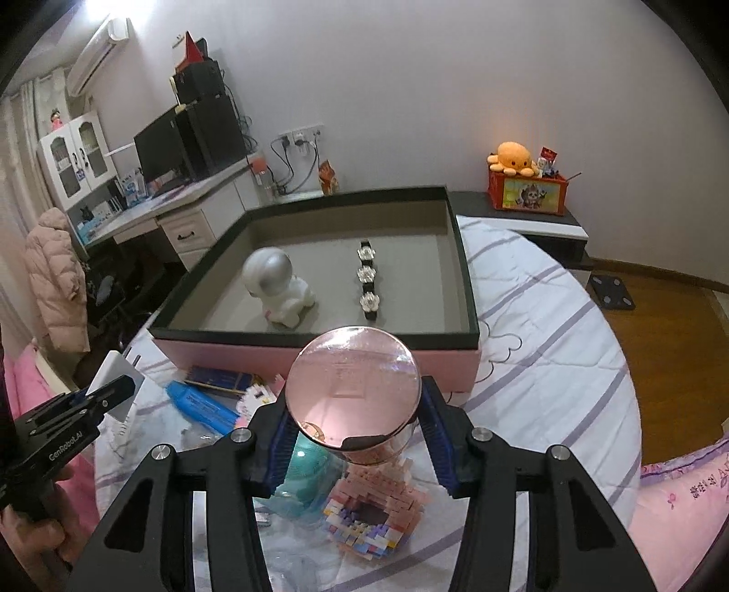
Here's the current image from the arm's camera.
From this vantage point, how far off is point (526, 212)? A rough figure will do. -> Roughly 38 in
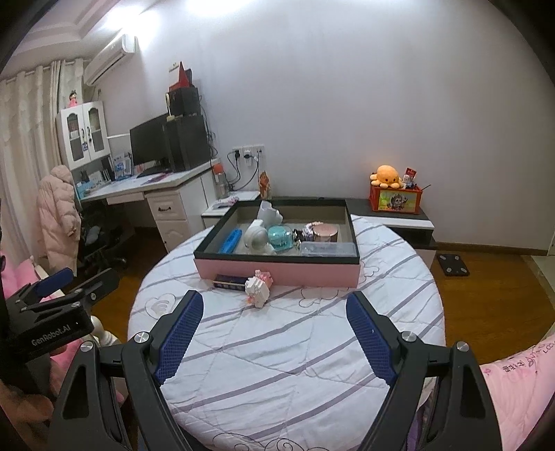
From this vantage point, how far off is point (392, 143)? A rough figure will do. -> Roughly 46 in
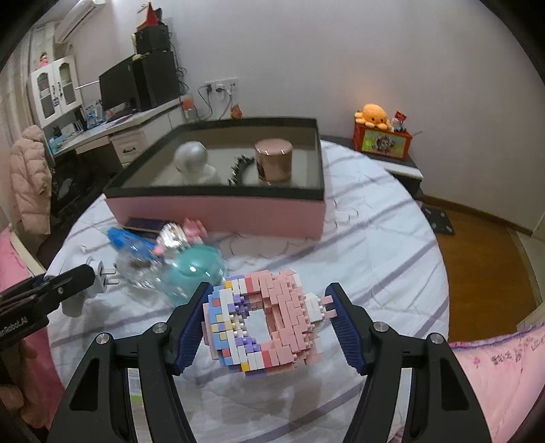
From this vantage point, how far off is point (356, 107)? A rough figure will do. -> Roughly 41 in
